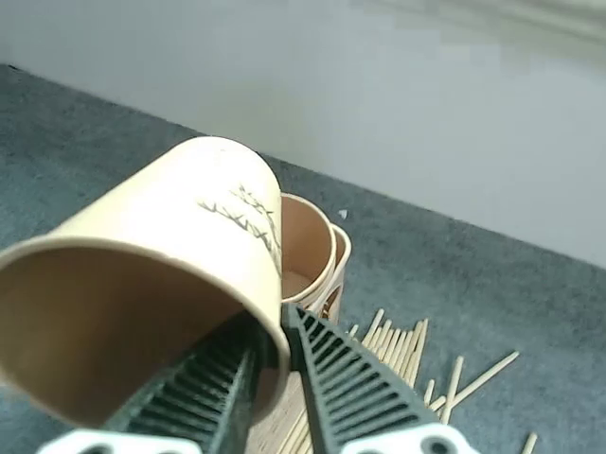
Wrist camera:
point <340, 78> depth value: 425mm.
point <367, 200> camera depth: 512mm.
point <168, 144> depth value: 566mm.
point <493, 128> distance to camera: 401mm.
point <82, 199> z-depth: 503mm.
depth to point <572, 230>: 450mm.
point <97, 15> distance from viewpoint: 490mm.
